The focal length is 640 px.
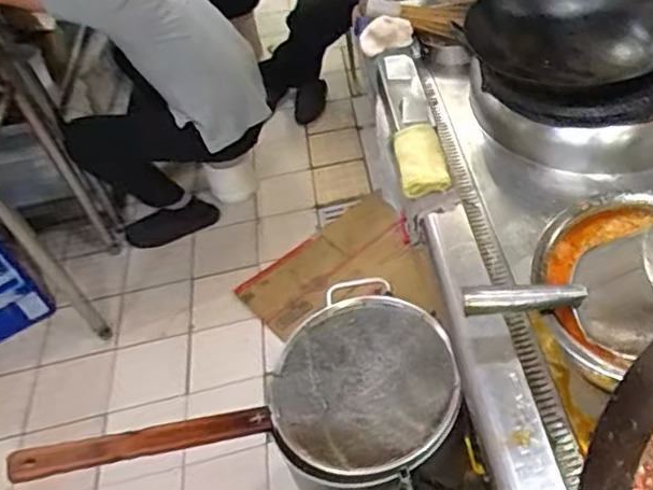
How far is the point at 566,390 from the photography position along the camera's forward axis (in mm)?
889

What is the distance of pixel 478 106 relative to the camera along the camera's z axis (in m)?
1.283

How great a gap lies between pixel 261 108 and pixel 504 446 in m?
1.403

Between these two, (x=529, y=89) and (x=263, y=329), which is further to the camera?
(x=263, y=329)

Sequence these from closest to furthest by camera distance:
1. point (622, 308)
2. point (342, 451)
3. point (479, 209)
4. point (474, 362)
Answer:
point (622, 308) < point (474, 362) < point (342, 451) < point (479, 209)

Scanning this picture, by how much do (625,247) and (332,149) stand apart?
1726 millimetres

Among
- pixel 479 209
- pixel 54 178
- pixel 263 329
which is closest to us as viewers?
pixel 479 209

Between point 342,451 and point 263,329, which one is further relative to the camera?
point 263,329

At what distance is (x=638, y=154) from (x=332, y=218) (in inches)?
48.55

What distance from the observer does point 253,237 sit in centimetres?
229.9

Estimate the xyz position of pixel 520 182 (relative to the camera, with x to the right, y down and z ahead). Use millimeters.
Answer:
(393, -126, 1250)

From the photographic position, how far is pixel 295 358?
111.8 cm

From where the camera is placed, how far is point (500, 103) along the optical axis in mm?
1234

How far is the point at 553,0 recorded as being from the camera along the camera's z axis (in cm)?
125.2

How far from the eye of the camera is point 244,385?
1.895 metres

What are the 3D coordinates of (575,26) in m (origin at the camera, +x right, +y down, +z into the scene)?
(0.513, -0.455, 1.230)

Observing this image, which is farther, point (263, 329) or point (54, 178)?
point (54, 178)

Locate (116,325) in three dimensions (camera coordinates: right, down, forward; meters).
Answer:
(-0.576, 0.223, 2.101)

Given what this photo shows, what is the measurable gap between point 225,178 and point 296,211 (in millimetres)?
257

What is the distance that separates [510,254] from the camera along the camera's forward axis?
1.088 metres

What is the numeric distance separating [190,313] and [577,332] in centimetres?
144.5

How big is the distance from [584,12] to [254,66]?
102.0cm

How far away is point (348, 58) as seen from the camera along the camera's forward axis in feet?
8.232
